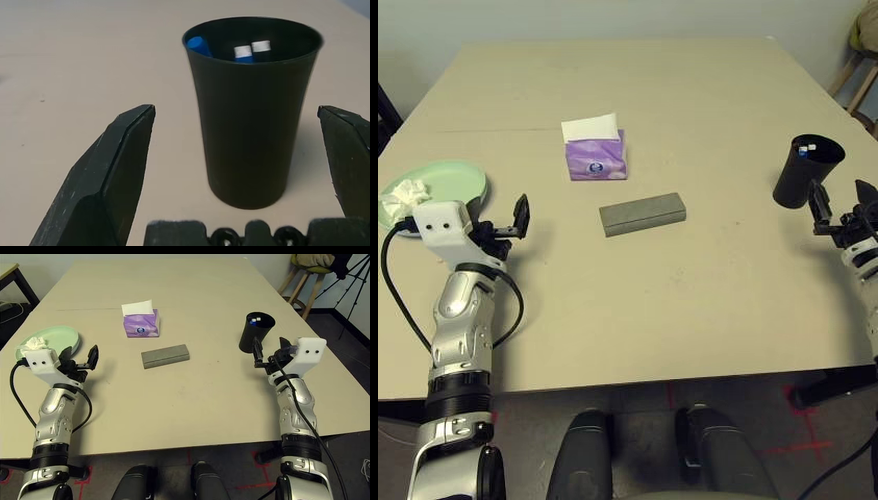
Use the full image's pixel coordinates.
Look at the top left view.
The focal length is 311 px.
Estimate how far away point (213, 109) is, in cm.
17.5
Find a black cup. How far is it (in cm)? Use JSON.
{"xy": [253, 109], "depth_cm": 16.8}
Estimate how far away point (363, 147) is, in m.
0.089
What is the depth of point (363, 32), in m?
0.519
